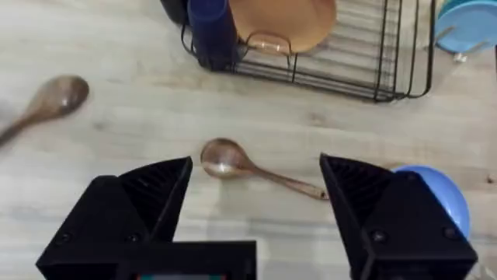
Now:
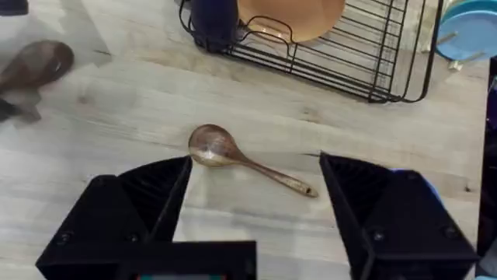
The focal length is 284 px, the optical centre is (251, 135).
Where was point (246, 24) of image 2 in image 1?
[246, 41]
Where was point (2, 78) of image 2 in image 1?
[26, 113]
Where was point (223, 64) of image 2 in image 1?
[228, 80]
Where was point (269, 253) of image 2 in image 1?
[288, 259]
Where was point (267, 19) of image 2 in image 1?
[264, 34]
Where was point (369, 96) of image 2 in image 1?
[374, 96]
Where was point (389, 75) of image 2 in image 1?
[392, 73]
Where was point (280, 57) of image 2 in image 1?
[281, 68]
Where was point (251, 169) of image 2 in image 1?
[264, 179]
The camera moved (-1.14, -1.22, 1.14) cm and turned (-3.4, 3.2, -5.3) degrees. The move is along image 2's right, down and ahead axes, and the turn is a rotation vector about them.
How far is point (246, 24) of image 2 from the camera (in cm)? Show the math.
Match in image 1: (246, 41)
Lens distortion: small
With the camera's turn undone = (246, 41) rotated by (3.4, -3.2, 5.3) degrees = (240, 21)
Parallax in x = 240 - 246 = -6 px, too small to triangulate
Depth ≈ 49.4 cm
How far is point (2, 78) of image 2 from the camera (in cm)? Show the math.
Match in image 1: (26, 113)
Lens distortion: small
With the camera's turn undone = (26, 113) rotated by (3.4, -3.2, 5.3) degrees = (1, 72)
Parallax in y = 72 - 78 = -6 px, too small to triangulate
Depth ≈ 43.3 cm
